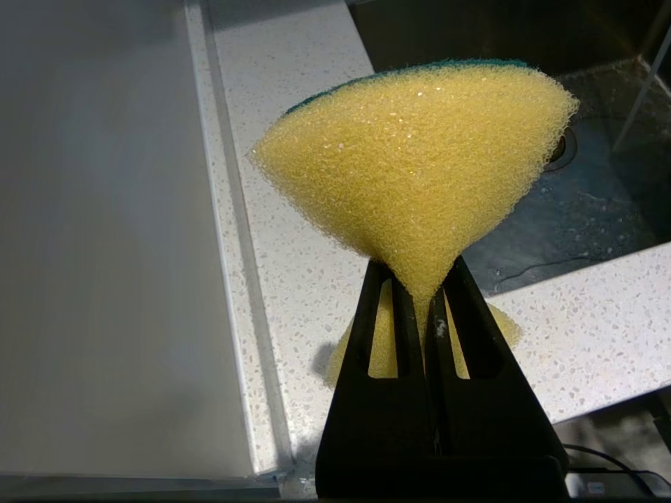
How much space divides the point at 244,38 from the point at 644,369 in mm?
528

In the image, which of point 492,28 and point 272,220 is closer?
point 272,220

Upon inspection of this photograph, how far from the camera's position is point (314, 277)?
38.9 centimetres

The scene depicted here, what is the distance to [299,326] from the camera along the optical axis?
0.370 m

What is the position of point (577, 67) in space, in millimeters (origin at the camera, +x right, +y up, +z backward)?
(400, 304, -709)

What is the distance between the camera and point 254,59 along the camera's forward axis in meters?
0.519

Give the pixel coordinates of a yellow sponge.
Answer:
(418, 167)

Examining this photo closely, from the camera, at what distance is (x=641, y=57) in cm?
67.7

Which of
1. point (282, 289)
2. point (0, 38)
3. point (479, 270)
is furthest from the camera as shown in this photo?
point (479, 270)

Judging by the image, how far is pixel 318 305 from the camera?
1.233 feet

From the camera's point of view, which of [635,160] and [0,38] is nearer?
[0,38]

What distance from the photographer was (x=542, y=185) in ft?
2.101

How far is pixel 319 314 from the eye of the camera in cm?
37.1

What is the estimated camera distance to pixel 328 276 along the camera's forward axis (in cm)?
38.8

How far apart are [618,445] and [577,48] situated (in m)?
0.835

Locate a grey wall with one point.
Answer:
(68, 230)

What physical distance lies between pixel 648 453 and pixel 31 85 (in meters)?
1.206

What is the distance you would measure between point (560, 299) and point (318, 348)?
19.0 cm

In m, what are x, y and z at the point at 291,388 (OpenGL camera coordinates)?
(-0.032, -0.104, -0.346)
